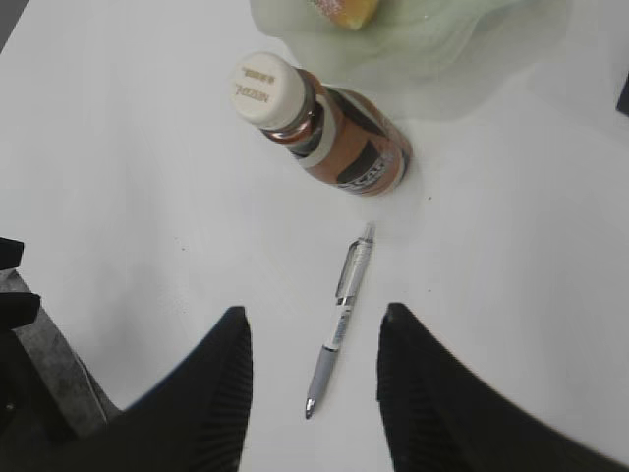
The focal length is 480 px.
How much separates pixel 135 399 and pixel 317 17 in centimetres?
36.2

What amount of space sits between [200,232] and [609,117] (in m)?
0.32

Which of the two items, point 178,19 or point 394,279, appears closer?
point 394,279

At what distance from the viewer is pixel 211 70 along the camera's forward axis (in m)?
0.44

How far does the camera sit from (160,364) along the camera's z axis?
1.410ft

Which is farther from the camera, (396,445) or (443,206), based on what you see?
(443,206)

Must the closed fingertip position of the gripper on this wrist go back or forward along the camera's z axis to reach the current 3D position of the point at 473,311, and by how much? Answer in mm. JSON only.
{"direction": "forward", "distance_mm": 198}

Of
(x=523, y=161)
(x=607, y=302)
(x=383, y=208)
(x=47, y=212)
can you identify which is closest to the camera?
(x=607, y=302)

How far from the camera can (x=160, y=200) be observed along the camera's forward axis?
17.70 inches

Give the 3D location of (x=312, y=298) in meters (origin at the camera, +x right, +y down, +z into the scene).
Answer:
(-0.004, 0.063, 0.370)

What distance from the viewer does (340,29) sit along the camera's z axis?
35.6 centimetres

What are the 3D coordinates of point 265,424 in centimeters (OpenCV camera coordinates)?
(-4.0, 16.2, 37.8)

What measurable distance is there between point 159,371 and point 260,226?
16.2 cm

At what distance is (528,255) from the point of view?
1.012 feet

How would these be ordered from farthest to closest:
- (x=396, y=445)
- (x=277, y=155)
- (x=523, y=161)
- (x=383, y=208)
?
1. (x=277, y=155)
2. (x=383, y=208)
3. (x=523, y=161)
4. (x=396, y=445)

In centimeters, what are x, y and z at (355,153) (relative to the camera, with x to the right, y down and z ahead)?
(2.1, -3.5, 26.7)

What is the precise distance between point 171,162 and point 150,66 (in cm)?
10.3

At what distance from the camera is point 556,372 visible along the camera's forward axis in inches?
11.60

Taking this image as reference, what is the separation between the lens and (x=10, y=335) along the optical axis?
0.50 metres

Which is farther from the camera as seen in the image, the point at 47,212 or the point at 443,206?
the point at 47,212

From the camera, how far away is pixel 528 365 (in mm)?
301

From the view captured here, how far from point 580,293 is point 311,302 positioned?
181 millimetres

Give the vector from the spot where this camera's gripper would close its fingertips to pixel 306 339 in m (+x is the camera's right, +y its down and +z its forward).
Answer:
(-0.007, 0.068, 0.247)

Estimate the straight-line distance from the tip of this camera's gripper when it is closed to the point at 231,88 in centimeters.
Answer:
12.9

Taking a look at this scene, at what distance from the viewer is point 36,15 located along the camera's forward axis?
560mm

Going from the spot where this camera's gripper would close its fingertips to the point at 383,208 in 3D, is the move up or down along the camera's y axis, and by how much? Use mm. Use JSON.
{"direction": "up", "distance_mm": 31}

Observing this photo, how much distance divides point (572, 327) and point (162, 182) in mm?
351
